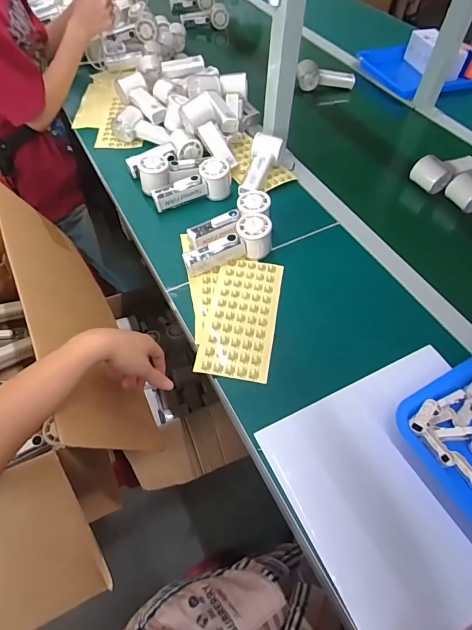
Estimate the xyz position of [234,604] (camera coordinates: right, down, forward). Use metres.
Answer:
(-0.002, 0.409, 0.535)

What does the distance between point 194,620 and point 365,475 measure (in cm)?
31.1

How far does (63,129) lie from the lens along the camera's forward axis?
100.0cm

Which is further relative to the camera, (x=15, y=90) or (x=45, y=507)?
(x=15, y=90)

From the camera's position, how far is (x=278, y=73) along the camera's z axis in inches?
28.08

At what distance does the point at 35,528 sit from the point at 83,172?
923 millimetres

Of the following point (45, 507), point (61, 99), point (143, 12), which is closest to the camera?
point (45, 507)

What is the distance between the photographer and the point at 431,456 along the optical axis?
17.75 inches

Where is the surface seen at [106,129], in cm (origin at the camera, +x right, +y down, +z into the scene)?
(-29.8, -42.8, 87.3)

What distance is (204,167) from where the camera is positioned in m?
0.71

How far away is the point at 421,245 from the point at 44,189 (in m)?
0.95

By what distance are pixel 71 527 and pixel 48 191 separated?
2.887 ft

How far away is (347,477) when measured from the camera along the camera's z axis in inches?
18.25

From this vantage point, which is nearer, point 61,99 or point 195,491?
point 61,99

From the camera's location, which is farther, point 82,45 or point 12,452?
point 82,45

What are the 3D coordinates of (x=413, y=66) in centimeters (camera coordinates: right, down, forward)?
(53.3, -74.8, 114.0)

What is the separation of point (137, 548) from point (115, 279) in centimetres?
78.6

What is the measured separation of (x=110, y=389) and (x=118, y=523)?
2.602ft

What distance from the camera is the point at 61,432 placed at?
399mm

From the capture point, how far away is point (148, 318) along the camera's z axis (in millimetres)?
1063

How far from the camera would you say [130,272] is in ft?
3.74

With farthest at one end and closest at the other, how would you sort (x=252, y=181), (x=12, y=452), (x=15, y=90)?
(x=15, y=90), (x=252, y=181), (x=12, y=452)

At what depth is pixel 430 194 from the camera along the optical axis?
0.78 meters
